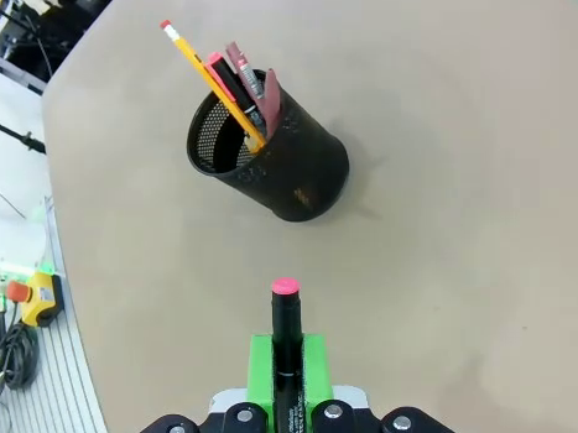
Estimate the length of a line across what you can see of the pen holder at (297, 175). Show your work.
Real size ≈ 12.6 cm
Edge pixels: (199, 106), (342, 188)
Size in pixels = sqrt((342 - 199)^2 + (188 - 106)^2) = 165 px
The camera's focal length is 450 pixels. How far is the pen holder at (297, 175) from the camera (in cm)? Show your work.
Depth = focal length * real size / size in pixels = 450 * 12.6 / 165 = 34.4 cm
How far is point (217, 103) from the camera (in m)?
0.325
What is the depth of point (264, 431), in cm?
9.9
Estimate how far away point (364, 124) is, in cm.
35.9
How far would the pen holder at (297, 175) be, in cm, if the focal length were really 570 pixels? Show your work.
Depth = focal length * real size / size in pixels = 570 * 12.6 / 165 = 43.5 cm
